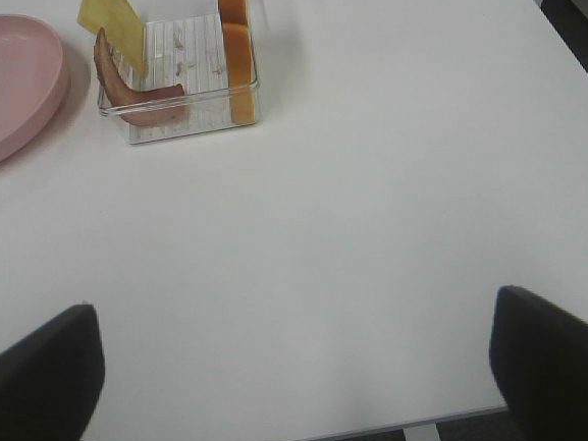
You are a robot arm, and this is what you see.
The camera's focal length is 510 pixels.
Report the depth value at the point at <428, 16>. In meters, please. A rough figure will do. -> 0.51 m.
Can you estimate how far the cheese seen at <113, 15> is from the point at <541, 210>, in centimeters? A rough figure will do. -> 40 cm.
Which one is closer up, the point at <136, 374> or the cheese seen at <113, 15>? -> The point at <136, 374>.
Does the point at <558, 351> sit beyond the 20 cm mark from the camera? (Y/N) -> N.
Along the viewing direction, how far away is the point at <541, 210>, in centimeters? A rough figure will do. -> 38 cm.
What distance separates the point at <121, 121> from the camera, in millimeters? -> 422 mm.
